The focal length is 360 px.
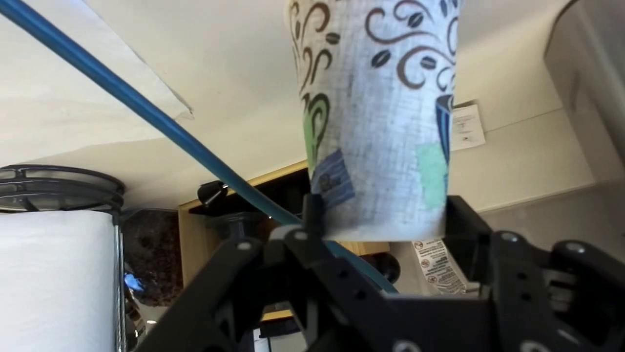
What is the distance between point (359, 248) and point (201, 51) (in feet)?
0.972

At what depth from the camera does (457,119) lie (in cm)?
42.4

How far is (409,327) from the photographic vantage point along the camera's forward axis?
0.076m

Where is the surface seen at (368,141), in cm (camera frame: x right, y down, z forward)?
(2.2, -1.5, 14.7)

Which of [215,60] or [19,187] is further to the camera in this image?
[19,187]

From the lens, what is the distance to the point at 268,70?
0.283 meters

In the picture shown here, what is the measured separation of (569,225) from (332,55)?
0.443 meters

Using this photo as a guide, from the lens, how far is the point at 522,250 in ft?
0.379

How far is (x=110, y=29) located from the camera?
216 mm

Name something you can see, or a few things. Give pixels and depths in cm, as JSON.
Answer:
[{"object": "cup", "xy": [381, 127], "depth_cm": 14.6}]

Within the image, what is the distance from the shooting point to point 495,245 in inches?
4.65

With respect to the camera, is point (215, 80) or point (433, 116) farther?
point (215, 80)

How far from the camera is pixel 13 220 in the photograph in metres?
0.354

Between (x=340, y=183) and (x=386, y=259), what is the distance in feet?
1.242

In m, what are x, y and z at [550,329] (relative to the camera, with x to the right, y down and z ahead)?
(0.049, 0.032, 0.074)

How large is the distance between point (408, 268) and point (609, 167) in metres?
0.306

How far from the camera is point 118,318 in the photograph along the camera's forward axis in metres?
0.418

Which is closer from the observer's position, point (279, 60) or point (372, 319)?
point (372, 319)
